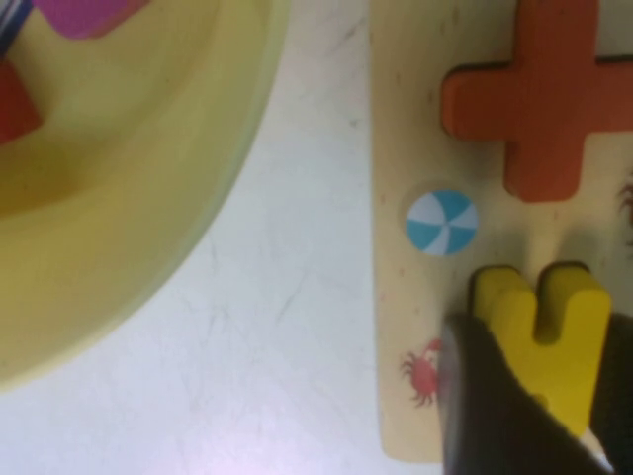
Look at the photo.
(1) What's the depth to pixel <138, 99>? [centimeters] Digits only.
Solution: 10.8
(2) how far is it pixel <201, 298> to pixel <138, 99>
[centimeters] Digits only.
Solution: 4.3
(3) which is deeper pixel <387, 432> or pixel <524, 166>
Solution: pixel <387, 432>
